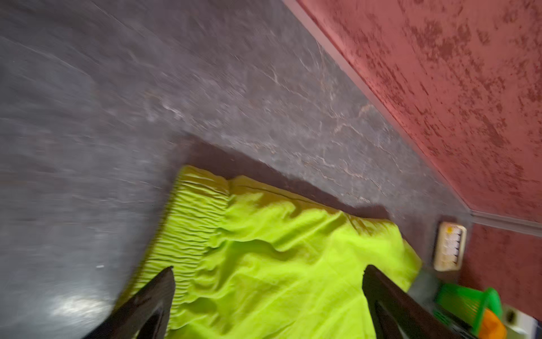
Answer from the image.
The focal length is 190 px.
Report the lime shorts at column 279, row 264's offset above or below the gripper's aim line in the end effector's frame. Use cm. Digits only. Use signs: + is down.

+12.8

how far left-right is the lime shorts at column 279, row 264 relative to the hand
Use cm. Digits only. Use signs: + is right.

+1.5

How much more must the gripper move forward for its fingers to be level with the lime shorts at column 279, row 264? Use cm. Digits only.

10.8

